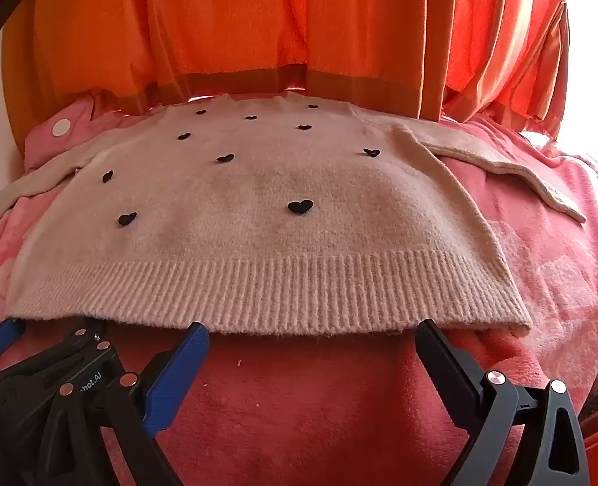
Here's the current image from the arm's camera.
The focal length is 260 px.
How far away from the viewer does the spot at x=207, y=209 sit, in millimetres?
205 millimetres.
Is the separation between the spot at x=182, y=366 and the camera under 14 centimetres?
Yes.
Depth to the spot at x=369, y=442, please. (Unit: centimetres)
10.1 centimetres.
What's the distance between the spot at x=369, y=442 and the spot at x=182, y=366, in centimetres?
10.0 centimetres.
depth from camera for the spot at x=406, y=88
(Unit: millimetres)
461 millimetres.
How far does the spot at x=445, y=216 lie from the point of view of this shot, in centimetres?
19.4 centimetres.
